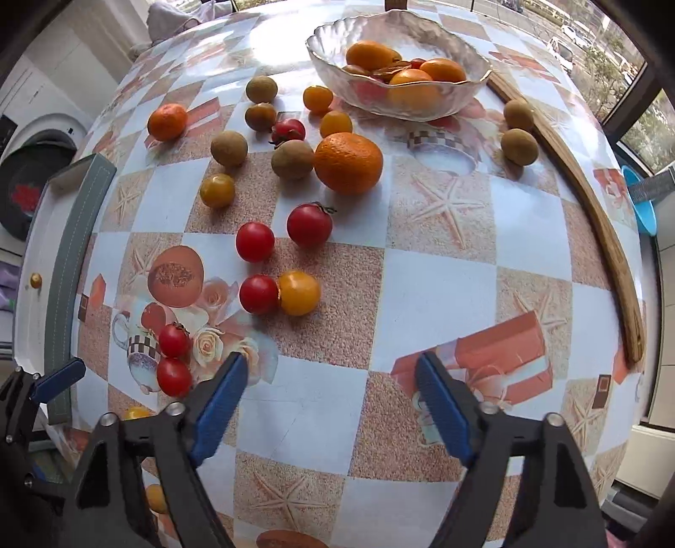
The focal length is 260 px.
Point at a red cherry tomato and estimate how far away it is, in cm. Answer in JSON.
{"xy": [254, 240], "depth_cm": 12.8}
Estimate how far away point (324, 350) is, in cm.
13.0
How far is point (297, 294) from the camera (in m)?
0.120
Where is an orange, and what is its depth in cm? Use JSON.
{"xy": [348, 160], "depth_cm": 11.6}
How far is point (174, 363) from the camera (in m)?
0.126
